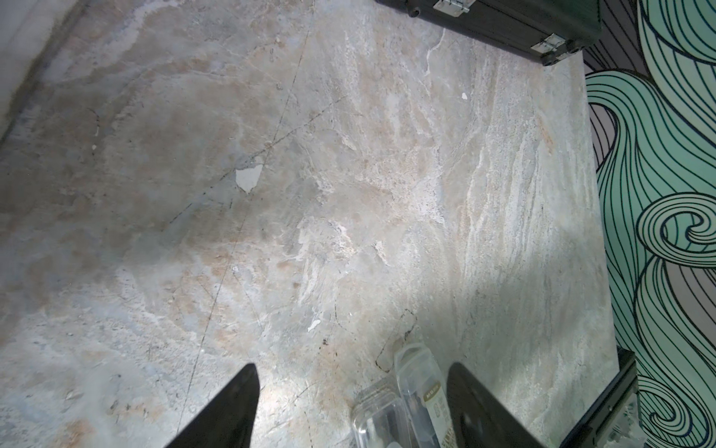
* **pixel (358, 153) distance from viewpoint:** 21.9 centimeters
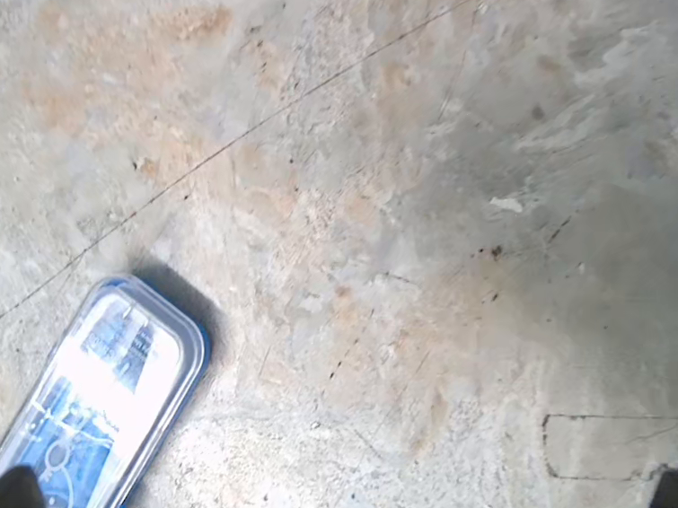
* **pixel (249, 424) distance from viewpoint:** 23.6 centimeters
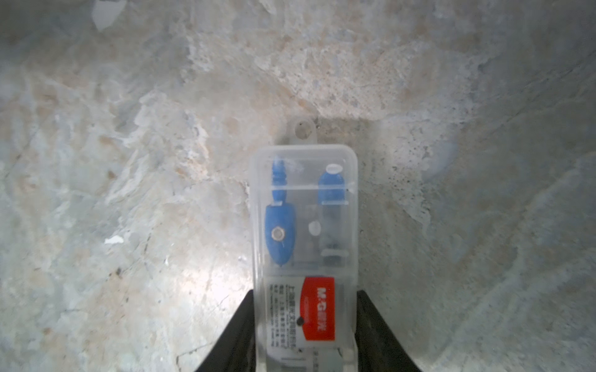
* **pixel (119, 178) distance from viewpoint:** 11.1 centimeters
